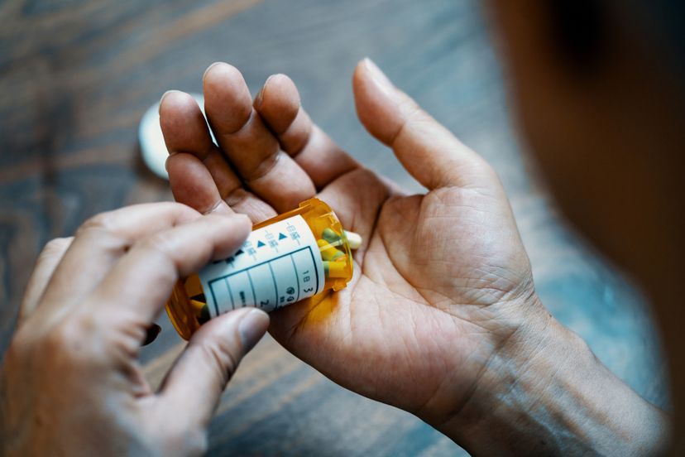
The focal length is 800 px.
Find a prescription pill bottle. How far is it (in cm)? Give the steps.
Pixel: (269, 269)
Opposite edges: (168, 314), (345, 233)
Size in pixels = √((345 - 168)² + (314 - 233)²) = 195 px
Physical size ≈ 7.0 cm
Depth = focal length · physical size / size in pixels = 800 · 7.0 / 195 = 28.7 cm
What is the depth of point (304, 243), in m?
0.289
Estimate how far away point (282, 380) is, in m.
0.359
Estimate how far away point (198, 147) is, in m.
0.329
